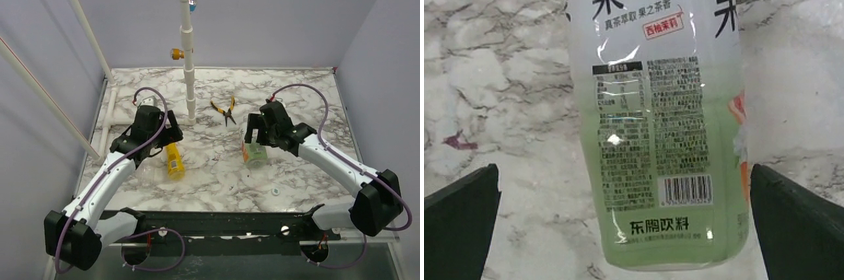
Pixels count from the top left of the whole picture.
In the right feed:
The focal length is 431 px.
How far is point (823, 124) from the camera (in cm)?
25.0
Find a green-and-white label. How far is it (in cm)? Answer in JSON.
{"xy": [657, 74], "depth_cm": 19.0}
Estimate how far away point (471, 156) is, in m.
0.305
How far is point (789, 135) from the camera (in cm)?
25.5
